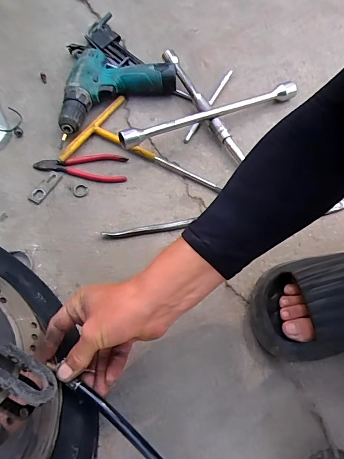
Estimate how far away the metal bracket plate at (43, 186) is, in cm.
54.9
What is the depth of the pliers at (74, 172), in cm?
56.4
